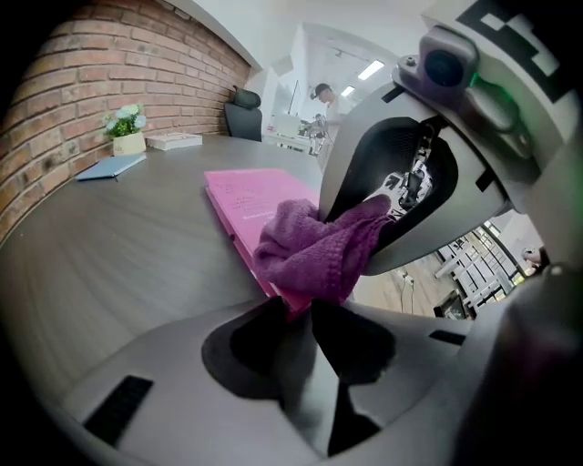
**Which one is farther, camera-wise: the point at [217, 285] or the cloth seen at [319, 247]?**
Farther: the point at [217, 285]

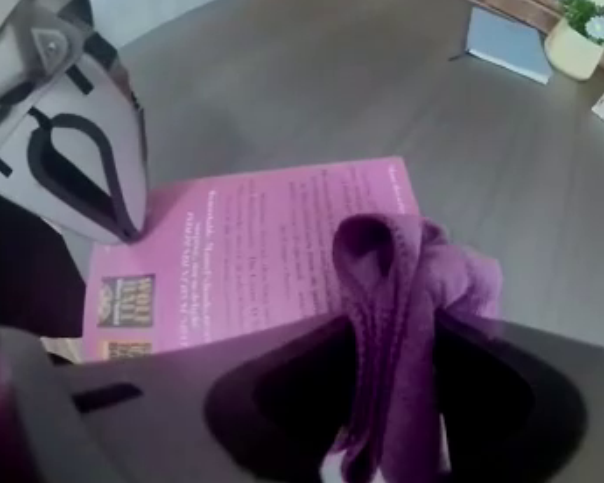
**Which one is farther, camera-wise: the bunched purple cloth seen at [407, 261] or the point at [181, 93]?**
Farther: the point at [181, 93]

